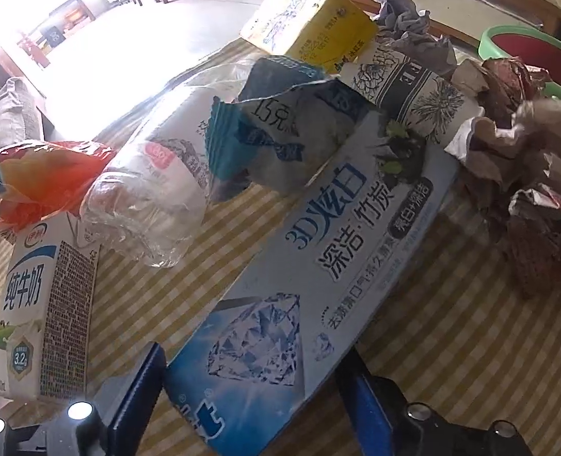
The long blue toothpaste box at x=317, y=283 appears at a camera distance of 4 in.
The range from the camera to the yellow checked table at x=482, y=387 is 4 in.
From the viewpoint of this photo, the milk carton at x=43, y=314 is 5 in away.
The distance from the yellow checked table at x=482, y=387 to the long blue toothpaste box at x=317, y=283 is 4 in.
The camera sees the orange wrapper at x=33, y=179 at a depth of 6 in.
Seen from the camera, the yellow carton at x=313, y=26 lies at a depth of 6 in.
